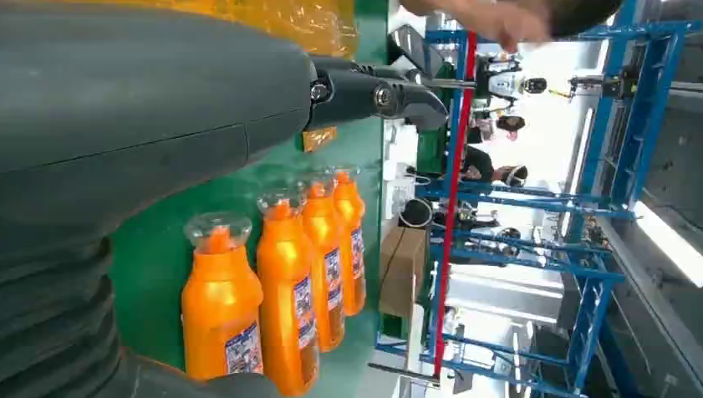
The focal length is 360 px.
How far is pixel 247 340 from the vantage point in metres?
0.37

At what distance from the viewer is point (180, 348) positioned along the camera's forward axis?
364 millimetres

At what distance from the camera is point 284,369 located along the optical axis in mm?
473

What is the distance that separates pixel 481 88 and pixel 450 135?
173.2 centimetres

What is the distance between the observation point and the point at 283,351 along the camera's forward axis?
47.2cm

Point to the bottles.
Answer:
(285, 292)

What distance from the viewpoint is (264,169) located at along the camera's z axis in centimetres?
47.4

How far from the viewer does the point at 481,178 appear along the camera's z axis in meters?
3.06

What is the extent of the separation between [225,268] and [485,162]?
299.0 cm

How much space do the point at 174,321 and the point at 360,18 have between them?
657mm

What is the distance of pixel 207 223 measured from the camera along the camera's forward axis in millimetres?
351

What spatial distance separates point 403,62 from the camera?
100.2 centimetres

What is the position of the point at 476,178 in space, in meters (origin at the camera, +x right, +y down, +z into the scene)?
(1.071, -0.176, 3.063)

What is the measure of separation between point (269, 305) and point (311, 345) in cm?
9.3

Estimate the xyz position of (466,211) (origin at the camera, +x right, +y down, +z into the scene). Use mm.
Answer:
(1525, 161, 4710)
